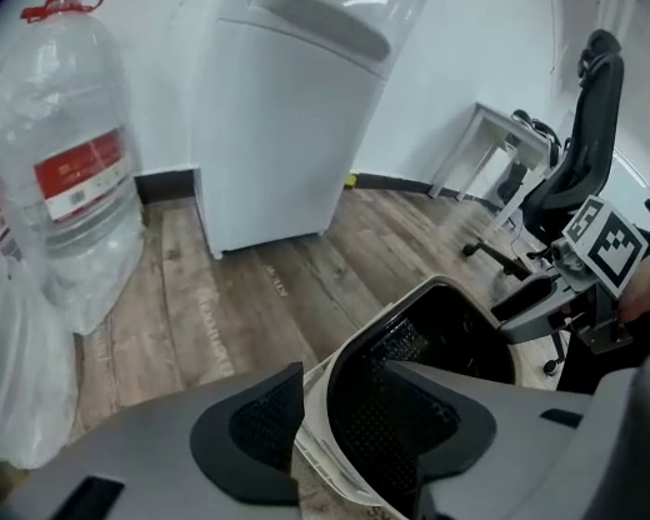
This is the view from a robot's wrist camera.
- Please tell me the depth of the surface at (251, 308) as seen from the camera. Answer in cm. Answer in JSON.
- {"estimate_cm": 33.0}
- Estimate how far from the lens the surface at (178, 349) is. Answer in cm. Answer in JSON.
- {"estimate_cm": 24.2}
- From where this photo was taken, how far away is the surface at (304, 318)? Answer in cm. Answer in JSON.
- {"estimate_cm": 34.3}
